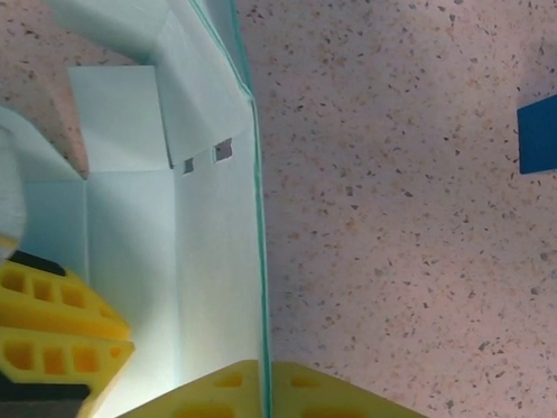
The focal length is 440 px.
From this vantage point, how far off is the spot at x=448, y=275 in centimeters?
20.9 cm
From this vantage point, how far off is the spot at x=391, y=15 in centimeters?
21.0 cm
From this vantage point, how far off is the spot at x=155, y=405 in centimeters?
6.9 cm
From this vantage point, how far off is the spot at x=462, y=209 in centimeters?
21.1 cm
